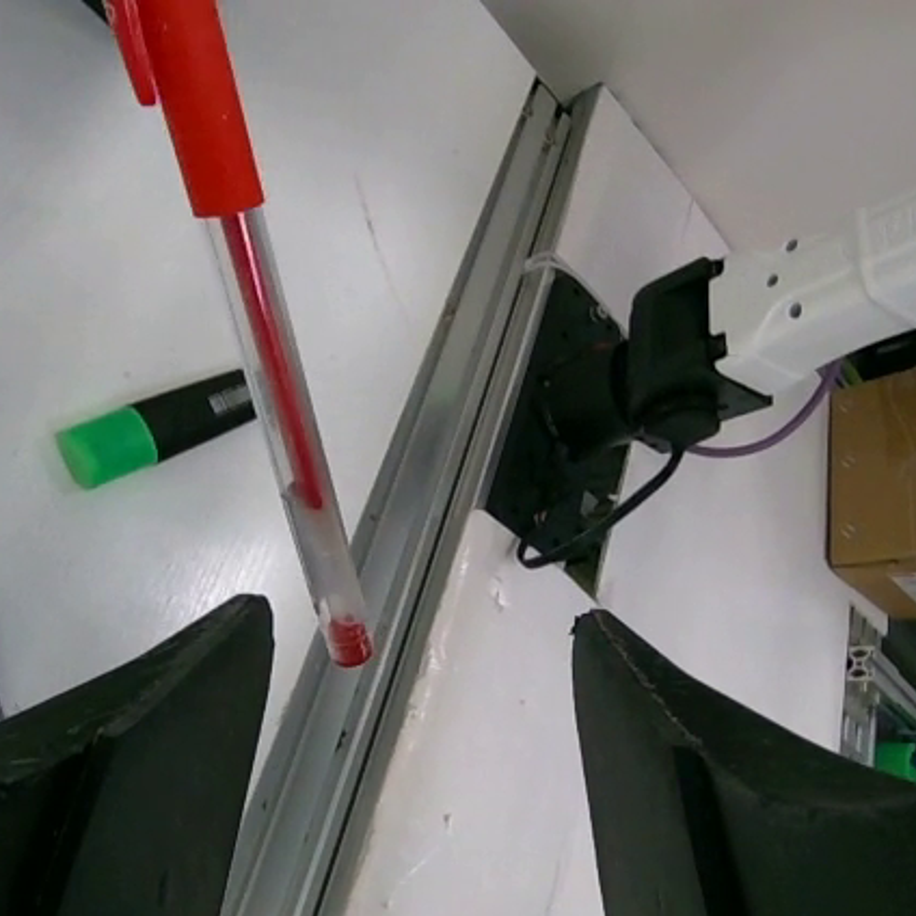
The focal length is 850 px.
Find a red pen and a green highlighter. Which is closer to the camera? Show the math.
Red pen: pixel (171, 42), depth ≈ 10.3 cm
Green highlighter: pixel (171, 422), depth ≈ 36.4 cm
Compare the depths: 10.3 < 36.4
Closer: red pen
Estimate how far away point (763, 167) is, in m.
0.697
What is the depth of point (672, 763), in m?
0.079
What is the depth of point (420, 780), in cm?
44.0
